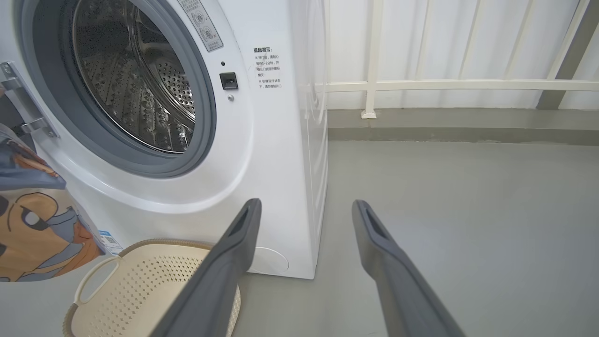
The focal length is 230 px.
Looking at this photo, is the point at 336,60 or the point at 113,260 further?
the point at 336,60

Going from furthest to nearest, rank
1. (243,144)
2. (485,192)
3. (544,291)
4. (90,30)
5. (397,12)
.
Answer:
(397,12)
(485,192)
(544,291)
(90,30)
(243,144)

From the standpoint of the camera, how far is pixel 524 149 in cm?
86.3

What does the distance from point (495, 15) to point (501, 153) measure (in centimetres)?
50.8

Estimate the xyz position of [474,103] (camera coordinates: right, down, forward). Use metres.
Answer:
(0.811, -0.299, 1.036)

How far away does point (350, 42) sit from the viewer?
91.3cm

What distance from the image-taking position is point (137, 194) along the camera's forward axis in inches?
18.31

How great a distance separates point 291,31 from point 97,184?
0.493m

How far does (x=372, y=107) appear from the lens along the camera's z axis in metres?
1.049

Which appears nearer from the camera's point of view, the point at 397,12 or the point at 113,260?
the point at 113,260

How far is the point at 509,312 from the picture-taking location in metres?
0.427

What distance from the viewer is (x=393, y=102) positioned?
3.605ft

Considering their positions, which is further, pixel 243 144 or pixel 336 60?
pixel 336 60

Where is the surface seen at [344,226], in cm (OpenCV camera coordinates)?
(12.8, 16.6, 65.0)

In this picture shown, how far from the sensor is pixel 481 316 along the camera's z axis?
43.1cm

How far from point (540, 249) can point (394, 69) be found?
769mm

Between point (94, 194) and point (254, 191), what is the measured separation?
0.364m

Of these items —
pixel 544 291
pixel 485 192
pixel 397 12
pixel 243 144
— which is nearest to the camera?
pixel 243 144

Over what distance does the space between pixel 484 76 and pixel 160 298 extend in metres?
1.343

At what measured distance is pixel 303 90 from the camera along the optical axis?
0.304 metres

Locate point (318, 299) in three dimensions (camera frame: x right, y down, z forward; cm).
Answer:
(4.1, 28.6, 49.3)

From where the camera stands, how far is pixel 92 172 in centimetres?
45.0

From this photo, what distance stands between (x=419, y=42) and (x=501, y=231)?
72.6 centimetres
